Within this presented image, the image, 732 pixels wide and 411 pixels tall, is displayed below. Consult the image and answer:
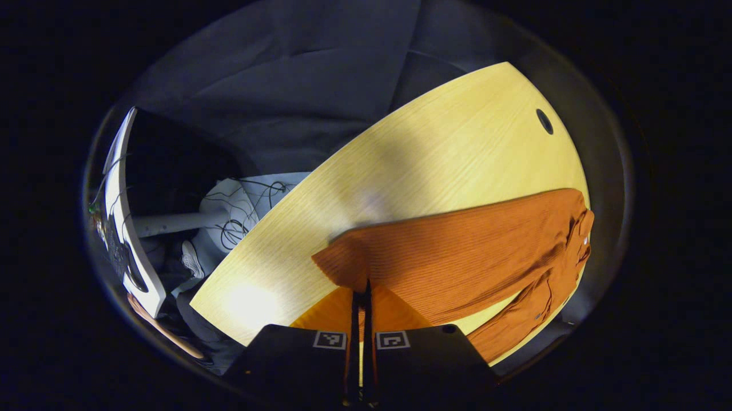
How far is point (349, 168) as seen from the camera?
134 mm

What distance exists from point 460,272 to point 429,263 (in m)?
0.038

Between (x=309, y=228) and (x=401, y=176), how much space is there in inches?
3.34

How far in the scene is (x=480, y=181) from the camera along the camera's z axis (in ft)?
0.467

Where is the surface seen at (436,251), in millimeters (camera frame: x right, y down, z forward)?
(59, 41, 141)

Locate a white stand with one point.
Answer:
(179,221)

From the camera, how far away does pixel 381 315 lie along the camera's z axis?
0.089m

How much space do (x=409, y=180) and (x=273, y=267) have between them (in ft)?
0.466

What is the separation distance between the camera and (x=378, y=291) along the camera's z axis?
0.120m

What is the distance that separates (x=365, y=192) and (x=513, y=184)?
15.8 centimetres

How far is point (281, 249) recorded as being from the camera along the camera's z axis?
137mm

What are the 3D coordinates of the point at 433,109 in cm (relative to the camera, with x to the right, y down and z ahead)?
(6.1, -10.0, 13.3)

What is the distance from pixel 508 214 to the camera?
0.147m

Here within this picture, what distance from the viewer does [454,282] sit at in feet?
0.475

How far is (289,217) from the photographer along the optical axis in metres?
0.135
